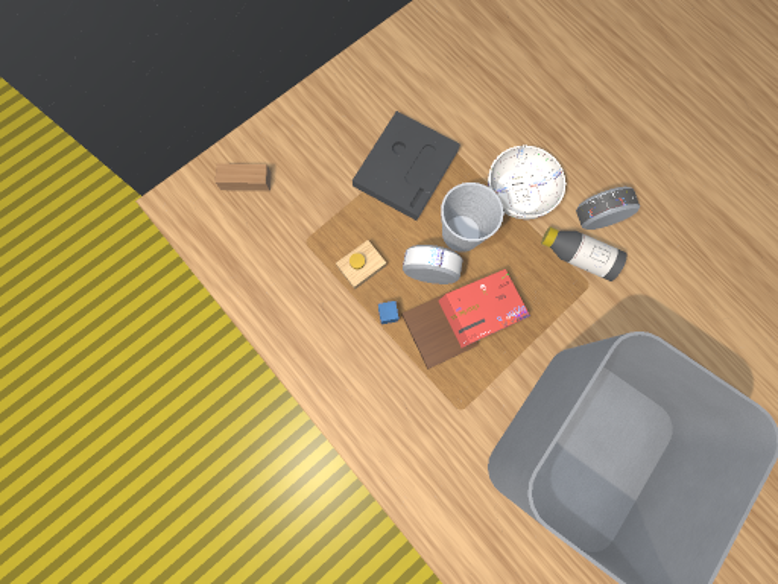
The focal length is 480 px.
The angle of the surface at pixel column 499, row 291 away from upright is 79°.
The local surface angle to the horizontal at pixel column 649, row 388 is 89°.
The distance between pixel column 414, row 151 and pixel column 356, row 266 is 213 mm.
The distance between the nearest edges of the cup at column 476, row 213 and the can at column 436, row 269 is 16 mm.
